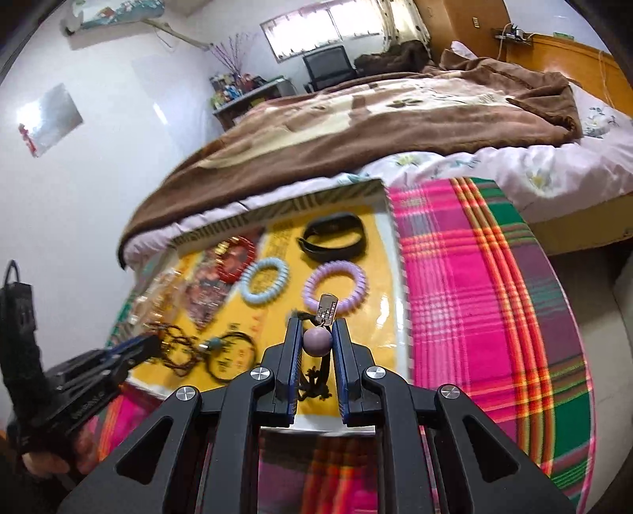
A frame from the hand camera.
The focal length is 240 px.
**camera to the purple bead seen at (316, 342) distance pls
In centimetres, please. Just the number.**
10.8

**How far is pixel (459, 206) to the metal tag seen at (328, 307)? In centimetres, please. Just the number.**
18.8

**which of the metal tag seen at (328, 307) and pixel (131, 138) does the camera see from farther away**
pixel (131, 138)

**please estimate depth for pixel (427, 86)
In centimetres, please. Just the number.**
85.1

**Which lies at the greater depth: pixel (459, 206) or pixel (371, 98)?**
pixel (371, 98)

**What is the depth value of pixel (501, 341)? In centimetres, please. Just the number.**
12.2

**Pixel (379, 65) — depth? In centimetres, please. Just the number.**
147.5

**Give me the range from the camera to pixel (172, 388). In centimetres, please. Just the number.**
18.6

